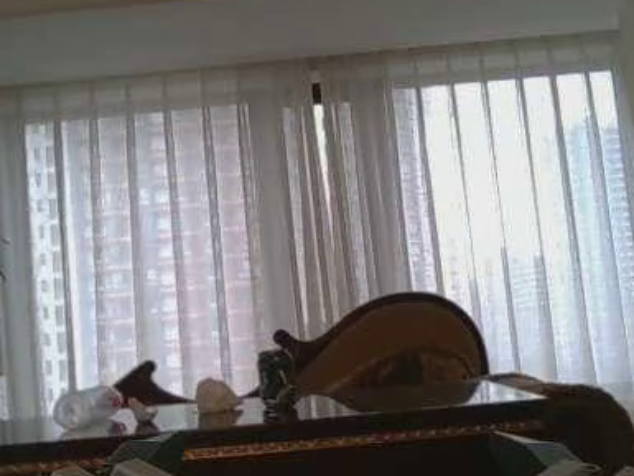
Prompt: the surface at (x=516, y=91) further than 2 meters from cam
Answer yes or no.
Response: yes

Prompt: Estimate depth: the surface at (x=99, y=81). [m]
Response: 3.36 meters

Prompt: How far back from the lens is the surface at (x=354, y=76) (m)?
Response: 3.39 meters

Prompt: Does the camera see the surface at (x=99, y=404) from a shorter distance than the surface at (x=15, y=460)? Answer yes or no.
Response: no

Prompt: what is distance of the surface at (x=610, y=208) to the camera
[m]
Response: 3.28 meters

